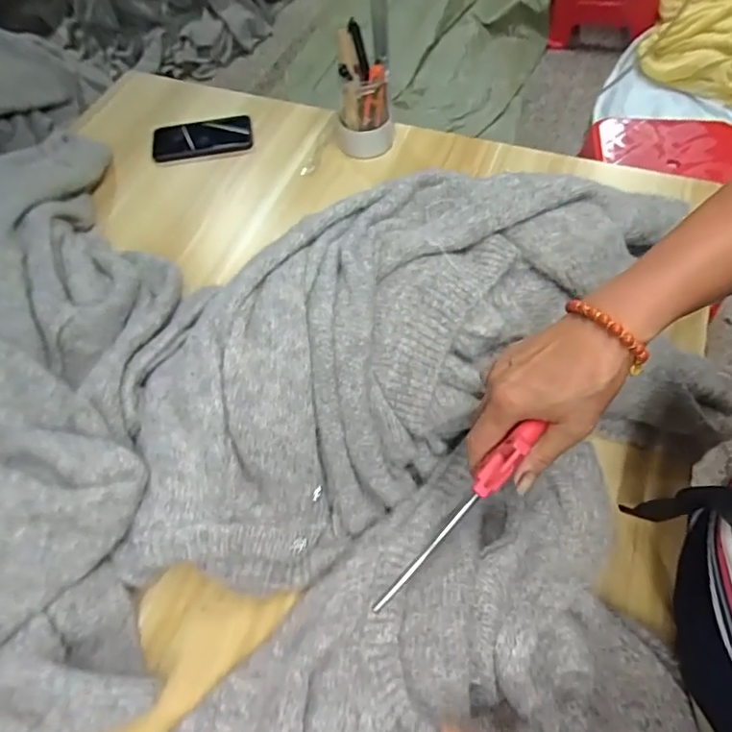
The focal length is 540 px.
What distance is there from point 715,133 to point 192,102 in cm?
103.6

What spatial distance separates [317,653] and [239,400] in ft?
0.682

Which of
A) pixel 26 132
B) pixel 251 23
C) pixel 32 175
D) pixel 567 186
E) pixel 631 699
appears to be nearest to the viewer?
pixel 631 699

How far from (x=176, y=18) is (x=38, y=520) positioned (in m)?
2.282

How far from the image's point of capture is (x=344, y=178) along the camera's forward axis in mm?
809

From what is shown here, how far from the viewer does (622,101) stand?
5.910ft

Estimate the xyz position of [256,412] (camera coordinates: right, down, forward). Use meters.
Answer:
(-0.092, 0.039, 0.452)

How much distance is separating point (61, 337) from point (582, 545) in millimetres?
572

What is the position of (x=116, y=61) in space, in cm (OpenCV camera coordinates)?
(-97.3, -118.6, 210.1)

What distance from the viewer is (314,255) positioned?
509 mm

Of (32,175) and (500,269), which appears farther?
(32,175)

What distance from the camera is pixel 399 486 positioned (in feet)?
1.641

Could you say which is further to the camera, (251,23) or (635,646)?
(251,23)

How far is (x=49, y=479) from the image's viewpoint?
46.6 centimetres

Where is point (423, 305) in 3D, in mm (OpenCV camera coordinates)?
(52, -55, 490)

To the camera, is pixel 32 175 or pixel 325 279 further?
pixel 32 175

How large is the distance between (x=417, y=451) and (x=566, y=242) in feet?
0.805

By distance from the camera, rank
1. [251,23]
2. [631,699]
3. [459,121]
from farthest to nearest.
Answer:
1. [251,23]
2. [459,121]
3. [631,699]

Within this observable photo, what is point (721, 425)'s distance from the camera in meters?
0.539

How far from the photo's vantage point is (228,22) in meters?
2.159

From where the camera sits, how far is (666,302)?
1.101 feet

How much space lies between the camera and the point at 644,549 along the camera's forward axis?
50.0cm

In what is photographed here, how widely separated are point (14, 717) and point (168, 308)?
38.4cm
